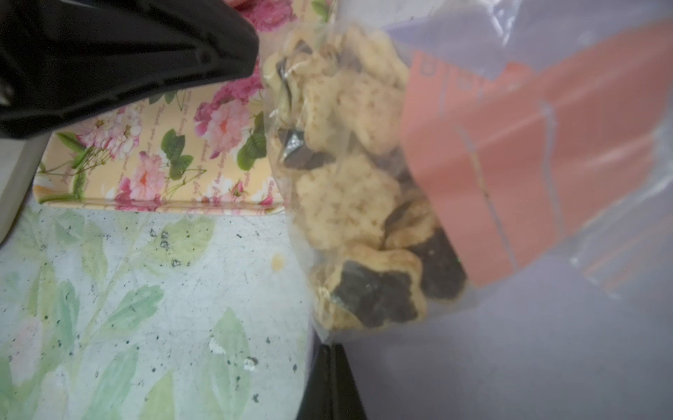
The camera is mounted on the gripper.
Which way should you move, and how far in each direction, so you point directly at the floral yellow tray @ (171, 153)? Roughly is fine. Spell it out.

left: eleven centimetres, up: five centimetres

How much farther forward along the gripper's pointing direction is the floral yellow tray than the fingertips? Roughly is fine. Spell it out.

ten centimetres

